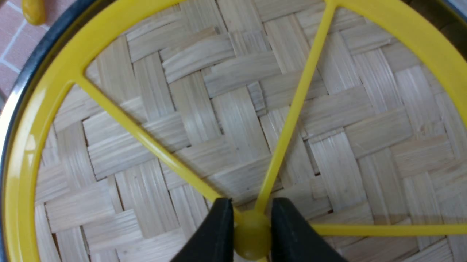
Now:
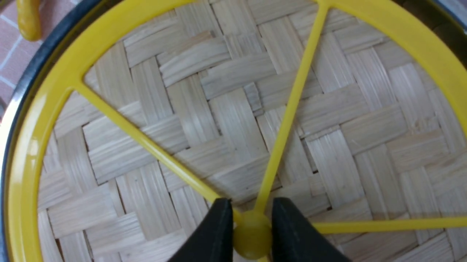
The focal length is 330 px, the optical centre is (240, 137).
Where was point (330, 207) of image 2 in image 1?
[331, 210]
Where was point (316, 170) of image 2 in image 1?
[319, 172]
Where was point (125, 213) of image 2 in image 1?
[123, 210]
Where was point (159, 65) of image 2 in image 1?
[161, 61]
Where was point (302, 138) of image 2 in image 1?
[305, 140]
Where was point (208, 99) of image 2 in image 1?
[210, 97]
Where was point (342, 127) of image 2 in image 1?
[346, 130]
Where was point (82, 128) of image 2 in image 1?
[82, 122]
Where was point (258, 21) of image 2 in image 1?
[264, 19]
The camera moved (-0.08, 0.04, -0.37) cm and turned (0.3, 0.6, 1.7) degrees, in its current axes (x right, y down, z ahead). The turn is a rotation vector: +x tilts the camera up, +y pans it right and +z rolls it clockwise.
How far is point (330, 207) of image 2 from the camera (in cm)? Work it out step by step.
Same point in image 1: (331, 210)
Lens distortion: small
With the camera's turn undone = (331, 210) rotated by (-0.3, -0.6, -1.7) degrees = (330, 209)
Shift in y = 209 - 207 = 2 px, too small to triangulate
Depth by eye ≈ 13.2 cm
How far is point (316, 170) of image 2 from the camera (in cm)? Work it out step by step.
Same point in image 1: (319, 172)
Lens distortion: small
With the camera's turn undone = (319, 172) rotated by (-0.3, -0.6, -1.7) degrees = (316, 171)
Shift in y = 171 - 170 = 1 px, too small to triangulate
Depth by eye ≈ 13.1 cm
